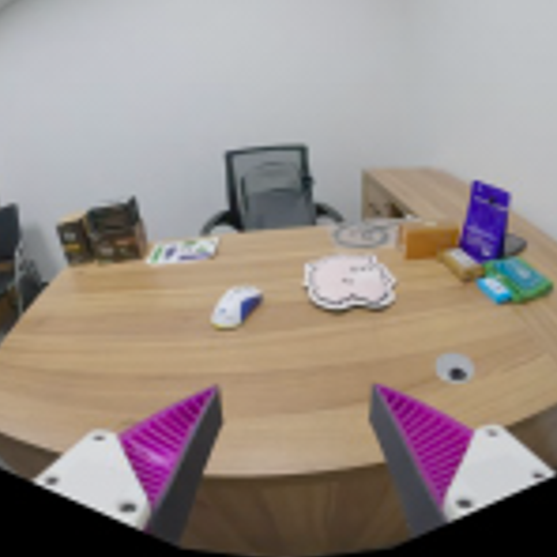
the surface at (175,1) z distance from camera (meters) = 1.1
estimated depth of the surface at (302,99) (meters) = 1.3
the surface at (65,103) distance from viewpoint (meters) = 1.4
